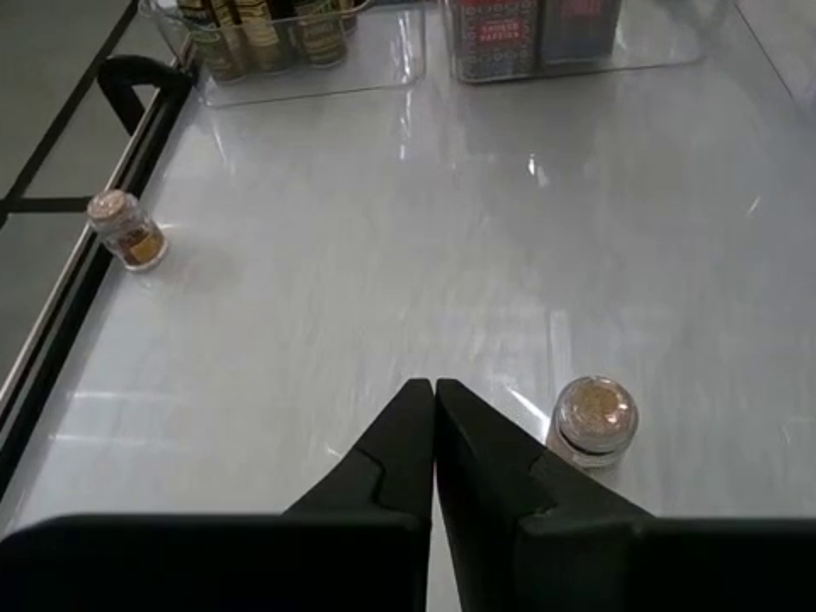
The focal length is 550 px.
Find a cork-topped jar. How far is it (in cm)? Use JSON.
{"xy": [590, 417], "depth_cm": 26.4}
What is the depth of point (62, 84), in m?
2.294
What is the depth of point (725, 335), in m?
0.338
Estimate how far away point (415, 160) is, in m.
0.462
